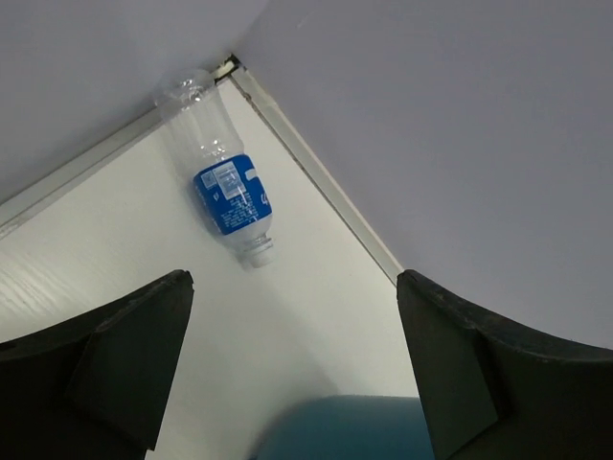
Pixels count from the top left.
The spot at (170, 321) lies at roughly 13 centimetres from the camera.
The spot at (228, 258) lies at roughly 41 centimetres from the camera.
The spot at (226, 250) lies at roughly 41 centimetres from the camera.
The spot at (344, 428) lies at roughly 32 centimetres from the camera.
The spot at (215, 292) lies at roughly 40 centimetres from the camera.
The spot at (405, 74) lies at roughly 38 centimetres from the camera.
